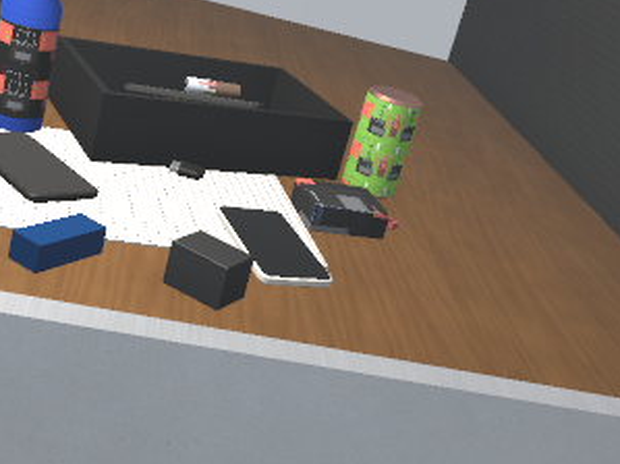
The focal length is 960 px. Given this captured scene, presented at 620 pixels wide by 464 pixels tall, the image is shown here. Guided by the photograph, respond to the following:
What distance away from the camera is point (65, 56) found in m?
1.090

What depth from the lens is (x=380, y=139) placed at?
109.7cm

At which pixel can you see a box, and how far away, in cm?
(339, 208), 98.4 cm

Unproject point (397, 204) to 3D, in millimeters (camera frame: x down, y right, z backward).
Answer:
(-34, 103, -1134)

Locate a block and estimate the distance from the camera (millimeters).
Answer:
(57,243), 763 millimeters

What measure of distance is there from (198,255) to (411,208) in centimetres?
41.9

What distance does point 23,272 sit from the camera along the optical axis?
755mm

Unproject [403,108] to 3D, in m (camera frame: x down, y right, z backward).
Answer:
(-0.141, 0.106, -1.083)

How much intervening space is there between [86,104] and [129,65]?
16.9cm

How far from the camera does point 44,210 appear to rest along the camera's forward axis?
0.861m

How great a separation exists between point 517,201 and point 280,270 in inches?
20.42

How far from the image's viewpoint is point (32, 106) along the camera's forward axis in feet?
3.322

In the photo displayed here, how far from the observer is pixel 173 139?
3.368 ft

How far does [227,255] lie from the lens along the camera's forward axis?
0.784m

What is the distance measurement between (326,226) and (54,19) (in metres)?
0.350

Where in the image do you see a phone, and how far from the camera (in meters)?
(30, 166), 0.921 meters

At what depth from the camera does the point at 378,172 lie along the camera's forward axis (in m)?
1.112
